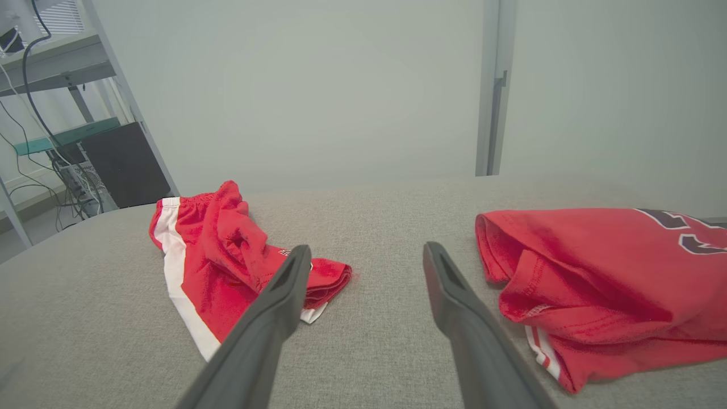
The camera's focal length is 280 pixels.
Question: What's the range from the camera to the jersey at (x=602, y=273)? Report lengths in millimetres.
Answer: 186mm

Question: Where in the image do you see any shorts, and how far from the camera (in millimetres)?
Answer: (x=216, y=256), 272mm

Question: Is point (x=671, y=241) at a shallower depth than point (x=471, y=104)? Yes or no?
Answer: yes

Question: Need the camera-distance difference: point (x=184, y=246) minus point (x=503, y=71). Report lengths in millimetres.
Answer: -311mm

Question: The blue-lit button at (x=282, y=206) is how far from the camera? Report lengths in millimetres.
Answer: not in this picture

